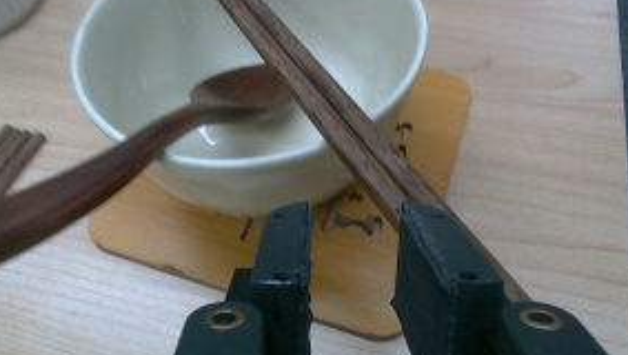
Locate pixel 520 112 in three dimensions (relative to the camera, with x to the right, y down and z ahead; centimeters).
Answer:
(9.8, -3.1, 23.1)

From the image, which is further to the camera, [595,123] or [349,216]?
[595,123]

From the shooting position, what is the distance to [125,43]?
188 mm

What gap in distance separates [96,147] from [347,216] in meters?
0.13

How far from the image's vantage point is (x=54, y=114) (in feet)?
0.81

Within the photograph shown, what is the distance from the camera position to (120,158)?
0.12 m

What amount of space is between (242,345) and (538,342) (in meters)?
0.04

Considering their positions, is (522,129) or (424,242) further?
(522,129)

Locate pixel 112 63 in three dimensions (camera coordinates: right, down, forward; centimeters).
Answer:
(-7.4, -4.2, 18.0)

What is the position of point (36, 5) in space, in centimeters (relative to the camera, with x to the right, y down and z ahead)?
(-16.9, -10.5, 29.9)

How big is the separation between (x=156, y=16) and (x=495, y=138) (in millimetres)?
156

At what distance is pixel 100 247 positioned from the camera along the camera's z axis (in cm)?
19.7

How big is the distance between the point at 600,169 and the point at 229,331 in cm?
19.9

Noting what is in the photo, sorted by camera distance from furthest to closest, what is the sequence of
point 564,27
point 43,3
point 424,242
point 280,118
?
point 43,3, point 564,27, point 280,118, point 424,242

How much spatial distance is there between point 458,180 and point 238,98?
0.10 meters

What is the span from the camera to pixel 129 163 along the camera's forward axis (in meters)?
0.12

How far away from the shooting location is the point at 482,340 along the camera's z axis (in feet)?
0.24

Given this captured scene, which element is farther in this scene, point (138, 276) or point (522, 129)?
point (522, 129)

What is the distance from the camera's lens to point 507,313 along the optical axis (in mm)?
70

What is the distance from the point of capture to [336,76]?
0.726 feet

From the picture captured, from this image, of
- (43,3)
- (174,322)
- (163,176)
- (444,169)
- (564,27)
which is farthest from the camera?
(43,3)

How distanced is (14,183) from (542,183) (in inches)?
9.32

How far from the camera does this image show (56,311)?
0.603 ft
